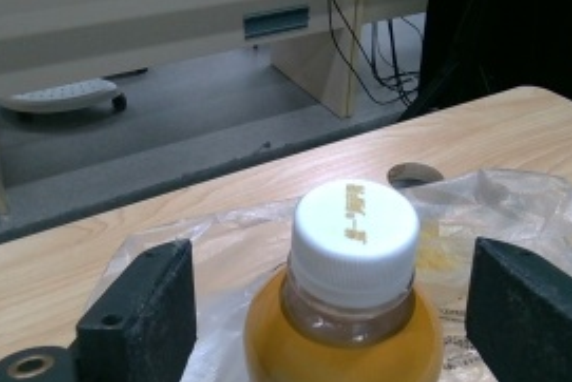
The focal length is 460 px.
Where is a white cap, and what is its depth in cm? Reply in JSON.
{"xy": [351, 262], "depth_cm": 9.9}
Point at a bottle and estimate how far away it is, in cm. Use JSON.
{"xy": [342, 323], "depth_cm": 11.2}
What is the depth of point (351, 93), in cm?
162.5
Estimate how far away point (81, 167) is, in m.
1.475
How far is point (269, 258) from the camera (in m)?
0.243
